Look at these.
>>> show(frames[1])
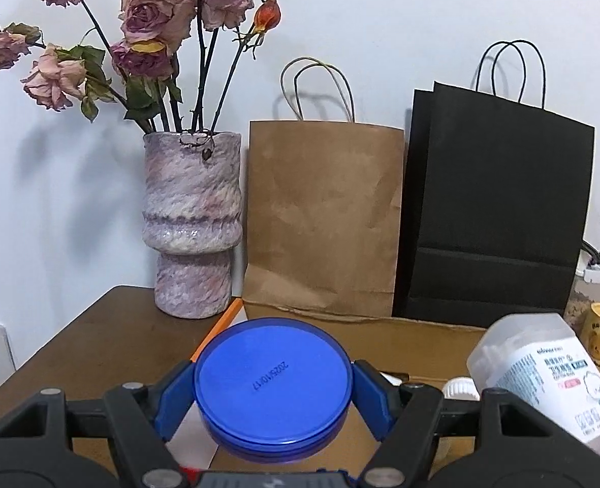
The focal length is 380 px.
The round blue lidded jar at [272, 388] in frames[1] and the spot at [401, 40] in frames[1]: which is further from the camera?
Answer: spot at [401, 40] in frames[1]
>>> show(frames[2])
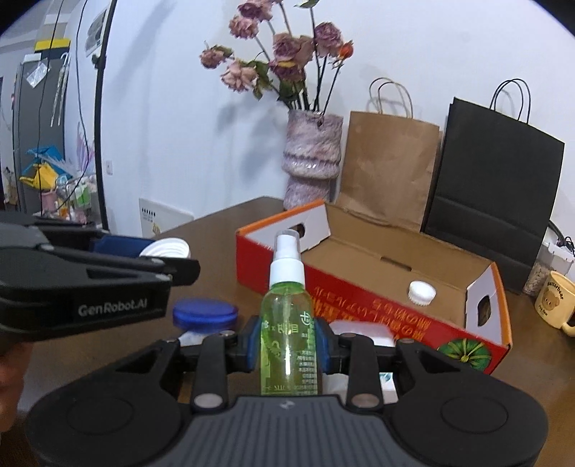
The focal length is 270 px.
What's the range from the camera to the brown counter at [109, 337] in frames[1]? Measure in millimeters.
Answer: 410
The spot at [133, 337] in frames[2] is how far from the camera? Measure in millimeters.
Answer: 239
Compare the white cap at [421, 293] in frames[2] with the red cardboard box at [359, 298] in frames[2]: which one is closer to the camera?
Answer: red cardboard box
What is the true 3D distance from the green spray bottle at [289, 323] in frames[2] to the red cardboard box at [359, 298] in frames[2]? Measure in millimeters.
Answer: 136
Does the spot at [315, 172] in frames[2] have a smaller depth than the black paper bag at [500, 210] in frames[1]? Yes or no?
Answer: No
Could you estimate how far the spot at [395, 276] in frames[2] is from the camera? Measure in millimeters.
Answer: 408
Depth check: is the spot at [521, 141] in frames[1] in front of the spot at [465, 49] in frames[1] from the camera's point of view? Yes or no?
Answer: Yes
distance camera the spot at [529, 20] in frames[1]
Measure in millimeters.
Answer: 447
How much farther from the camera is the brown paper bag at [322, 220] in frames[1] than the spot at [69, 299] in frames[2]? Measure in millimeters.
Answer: 421
